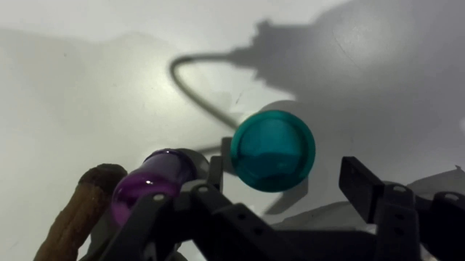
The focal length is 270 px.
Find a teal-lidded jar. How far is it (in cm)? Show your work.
Position in the image: (273, 150)
Endpoints: (230, 145), (315, 157)
Span in pixels = √((315 - 230)² + (157 - 145)²) = 86 px
Actual span ≈ 5.2 cm
Distance = focal length · actual span / span in pixels = 270 · 5.2 / 86 = 16.3 cm
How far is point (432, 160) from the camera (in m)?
0.213
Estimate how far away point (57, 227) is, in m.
0.179
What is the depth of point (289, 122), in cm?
15.6
